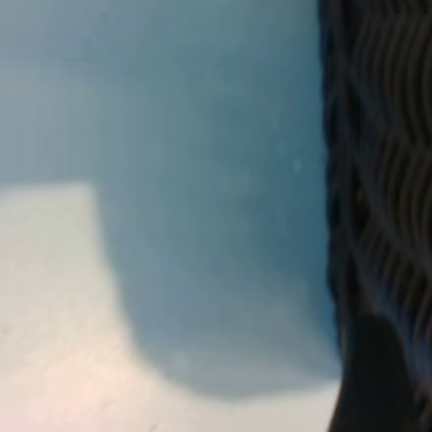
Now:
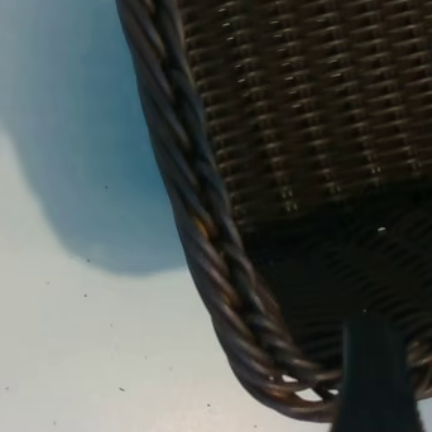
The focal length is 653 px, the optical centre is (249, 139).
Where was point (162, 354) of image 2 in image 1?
out of view
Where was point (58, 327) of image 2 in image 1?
out of view
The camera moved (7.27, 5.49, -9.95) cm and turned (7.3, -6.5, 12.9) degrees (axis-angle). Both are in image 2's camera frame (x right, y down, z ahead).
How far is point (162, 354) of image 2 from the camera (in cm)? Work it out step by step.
Same point in image 1: out of view, so can't triangulate
Depth by eye ≈ 30.4 cm
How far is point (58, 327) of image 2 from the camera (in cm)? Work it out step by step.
Same point in image 1: out of view, so can't triangulate
Depth by eye ≈ 28.8 cm
